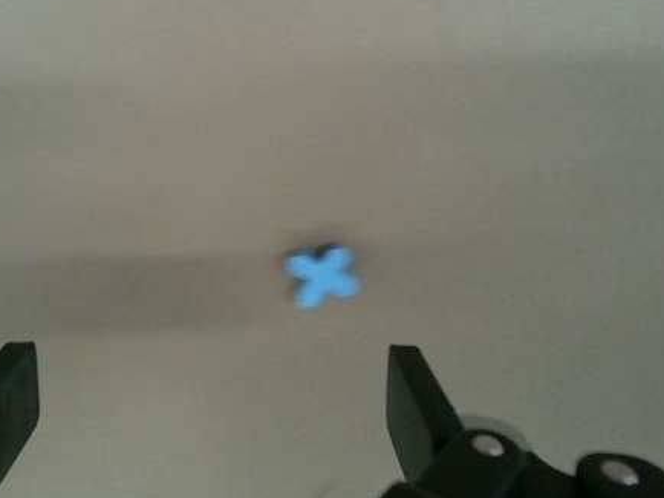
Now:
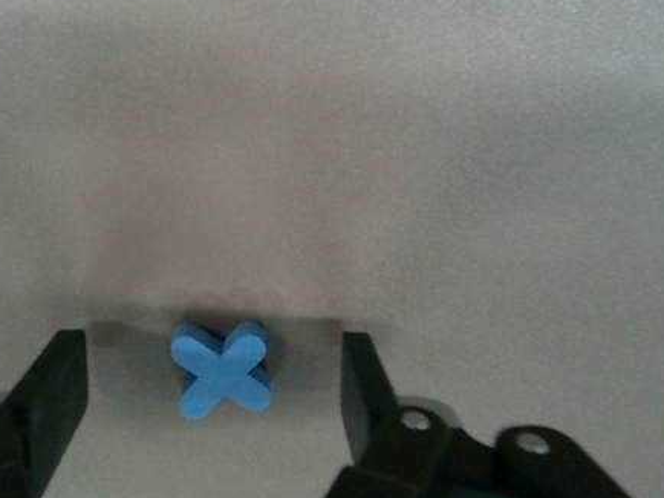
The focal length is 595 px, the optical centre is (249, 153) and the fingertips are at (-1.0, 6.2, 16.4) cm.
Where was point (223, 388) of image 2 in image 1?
[326, 285]
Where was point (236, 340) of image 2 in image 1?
[331, 253]
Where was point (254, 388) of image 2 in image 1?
[345, 281]
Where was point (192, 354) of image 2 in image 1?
[303, 266]
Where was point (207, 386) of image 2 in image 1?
[315, 285]
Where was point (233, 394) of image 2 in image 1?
[333, 288]
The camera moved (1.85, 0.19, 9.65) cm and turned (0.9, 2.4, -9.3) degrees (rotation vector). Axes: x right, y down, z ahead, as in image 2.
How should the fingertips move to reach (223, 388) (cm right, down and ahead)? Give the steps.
In image 1: (326, 285)
Lens distortion: small
With the camera's turn undone = (326, 285) rotated by (-0.9, -2.4, 9.3) degrees = (278, 303)
Disparity in y = 303 - 388 = -85 px
Pixels from centre = 303 - 153 = 150 px
Depth = (focal length * move down - pixels from centre * move ahead) / disparity = (595 * 0.19 - 150 * 9.65) / (-85) = (113.05 - 1447.5) / (-85) = -1334.45 / (-85) = 15.7 cm
Right of the camera = (x - centre x) * depth / focal length = (223 - 249) * 15.7 / 595 = -0.7 cm
Down from the camera = (y - centre y) * depth / focal length = (388 - 153) * 15.7 / 595 = 6.2 cm
From the fingertips = (right, down, depth) - fingertips = (-0.7, 6.2, 15.7) - (-1.0, 6.2, 16.4) = (0.3, 0.0, -0.7) cm
Between the fingers? yes
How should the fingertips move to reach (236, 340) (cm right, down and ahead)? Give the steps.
In image 1: (331, 253)
Lens distortion: small
With the camera's turn undone = (331, 253) rotated by (-0.9, -2.4, 9.3) degrees = (288, 272)
Disparity in y = 272 - 340 = -68 px
Pixels from centre = 272 - 153 = 119 px
Depth = (focal length * move down - pixels from centre * move ahead) / disparity = (595 * 0.19 - 119 * 9.65) / (-68) = (113.05 - 1148.35) / (-68) = -1035.3 / (-68) = 15.2 cm
Right of the camera = (x - centre x) * depth / focal length = (236 - 249) * 15.2 / 595 = -0.3 cm
Down from the camera = (y - centre y) * depth / focal length = (340 - 153) * 15.2 / 595 = 4.8 cm
From the fingertips = (right, down, depth) - fingertips = (-0.3, 4.8, 15.2) - (-1.0, 6.2, 16.4) = (0.7, -1.4, -1.2) cm
Between the fingers? maybe
